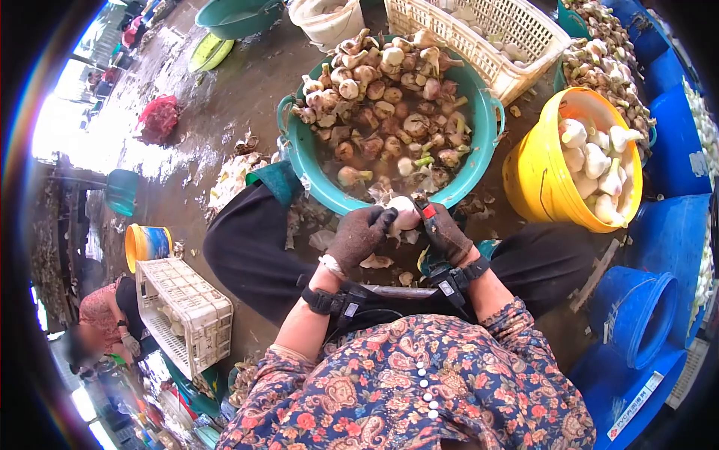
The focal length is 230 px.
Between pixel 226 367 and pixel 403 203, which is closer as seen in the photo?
pixel 403 203

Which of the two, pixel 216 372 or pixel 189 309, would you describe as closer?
pixel 189 309

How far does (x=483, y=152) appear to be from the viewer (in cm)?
49.7

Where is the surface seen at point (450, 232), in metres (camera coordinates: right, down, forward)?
(0.107, 0.007, 0.335)

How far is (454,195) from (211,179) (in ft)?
3.326

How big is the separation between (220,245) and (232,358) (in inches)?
38.26

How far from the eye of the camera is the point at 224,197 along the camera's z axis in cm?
64.3

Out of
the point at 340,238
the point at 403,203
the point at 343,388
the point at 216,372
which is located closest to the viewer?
the point at 343,388

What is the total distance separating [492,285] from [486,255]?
0.461 ft

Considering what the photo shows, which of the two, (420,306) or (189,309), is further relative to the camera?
(189,309)

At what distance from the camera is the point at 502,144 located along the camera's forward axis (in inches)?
25.24

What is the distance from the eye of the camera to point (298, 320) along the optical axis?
1.031 feet

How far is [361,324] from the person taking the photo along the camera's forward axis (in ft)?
1.315

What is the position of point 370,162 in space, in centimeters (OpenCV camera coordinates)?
(-2.2, -17.4, 60.1)

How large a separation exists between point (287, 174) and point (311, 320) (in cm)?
43.7

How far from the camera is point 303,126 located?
1.927 ft

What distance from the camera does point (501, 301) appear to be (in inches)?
12.55

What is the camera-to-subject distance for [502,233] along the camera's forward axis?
661 millimetres

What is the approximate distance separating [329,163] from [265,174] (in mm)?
185

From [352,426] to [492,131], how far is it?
607 mm

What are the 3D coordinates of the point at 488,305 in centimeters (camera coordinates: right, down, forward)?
(17.6, 12.4, 32.8)

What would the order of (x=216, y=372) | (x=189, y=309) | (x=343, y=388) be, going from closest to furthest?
(x=343, y=388), (x=189, y=309), (x=216, y=372)

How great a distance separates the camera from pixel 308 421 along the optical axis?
5.25 inches
